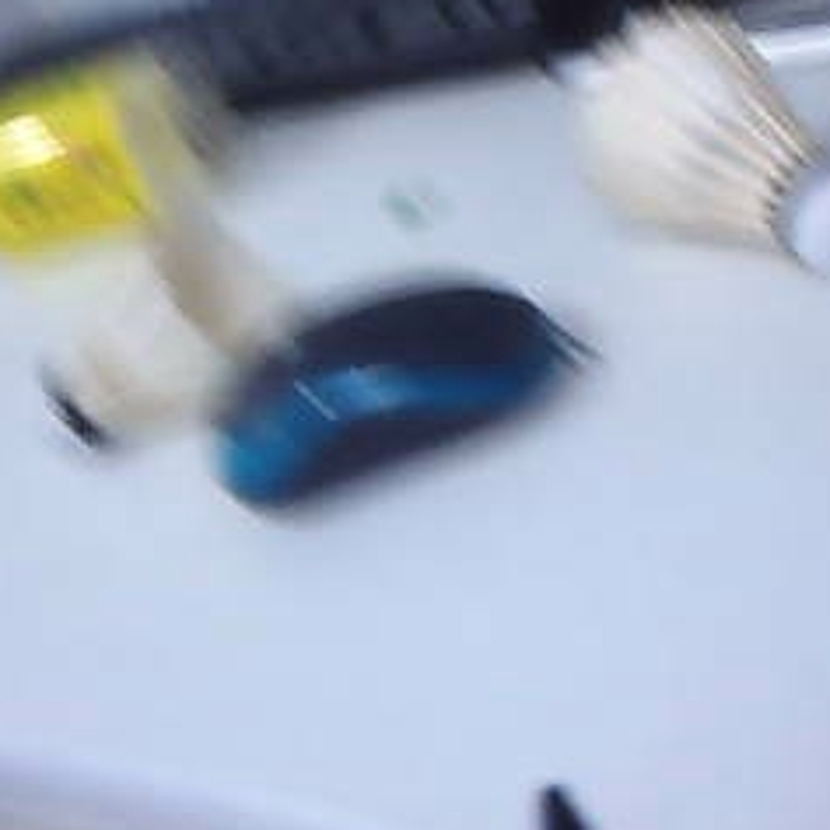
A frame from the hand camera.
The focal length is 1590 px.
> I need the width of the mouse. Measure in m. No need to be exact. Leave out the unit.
0.04
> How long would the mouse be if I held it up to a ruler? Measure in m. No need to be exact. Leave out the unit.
0.09
